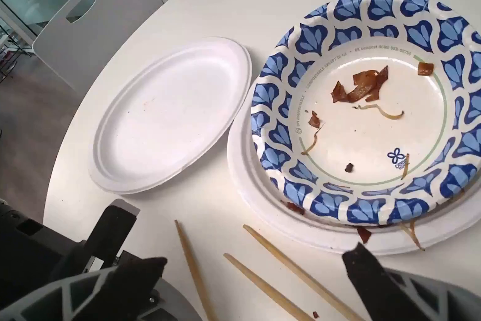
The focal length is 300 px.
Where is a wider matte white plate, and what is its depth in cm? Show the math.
Position in the image: (167, 117)
Edge pixels: (91, 177), (247, 52)
Apparent span = √((247 - 91)² + (177 - 52)²) = 200 px
Physical span ≈ 25.4 cm
Depth = focal length · physical span / apparent span = 300 · 25.4 / 200 = 38.1 cm
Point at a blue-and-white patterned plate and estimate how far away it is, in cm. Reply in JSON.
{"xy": [373, 29], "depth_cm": 23.7}
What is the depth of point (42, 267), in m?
0.15
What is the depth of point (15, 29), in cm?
310.3
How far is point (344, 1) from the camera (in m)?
0.23
